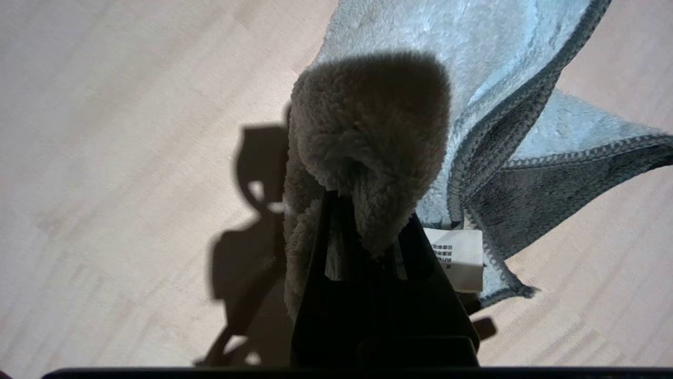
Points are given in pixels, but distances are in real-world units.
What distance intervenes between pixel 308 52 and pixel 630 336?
217mm

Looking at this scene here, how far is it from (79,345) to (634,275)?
11.31 inches

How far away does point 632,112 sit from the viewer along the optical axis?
0.162 meters

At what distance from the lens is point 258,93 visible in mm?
162

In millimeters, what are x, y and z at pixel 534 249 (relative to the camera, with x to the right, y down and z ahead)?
(98, 30, 168)

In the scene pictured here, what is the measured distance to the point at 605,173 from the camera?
15.2cm

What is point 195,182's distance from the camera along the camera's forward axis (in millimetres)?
166

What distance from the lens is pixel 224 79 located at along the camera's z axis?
16.2 centimetres

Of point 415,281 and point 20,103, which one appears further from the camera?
point 20,103

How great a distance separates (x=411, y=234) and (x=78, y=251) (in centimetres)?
17.0

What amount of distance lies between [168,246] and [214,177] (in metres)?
0.042

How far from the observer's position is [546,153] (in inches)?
5.87

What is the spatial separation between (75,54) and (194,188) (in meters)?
0.085

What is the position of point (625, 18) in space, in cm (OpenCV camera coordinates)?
(13.7, -8.2, 15.9)

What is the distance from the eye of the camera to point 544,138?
5.93 inches

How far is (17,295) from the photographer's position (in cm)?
17.2

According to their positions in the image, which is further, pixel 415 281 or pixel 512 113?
pixel 512 113

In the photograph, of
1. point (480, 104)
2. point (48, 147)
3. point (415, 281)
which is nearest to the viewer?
point (415, 281)

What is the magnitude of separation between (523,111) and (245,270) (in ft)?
0.484

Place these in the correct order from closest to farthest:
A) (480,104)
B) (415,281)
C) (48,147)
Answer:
(415,281) < (480,104) < (48,147)

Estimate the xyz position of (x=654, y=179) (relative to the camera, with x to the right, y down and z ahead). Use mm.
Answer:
(157, -5, 165)

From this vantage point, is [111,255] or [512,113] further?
[111,255]

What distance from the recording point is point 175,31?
160 millimetres
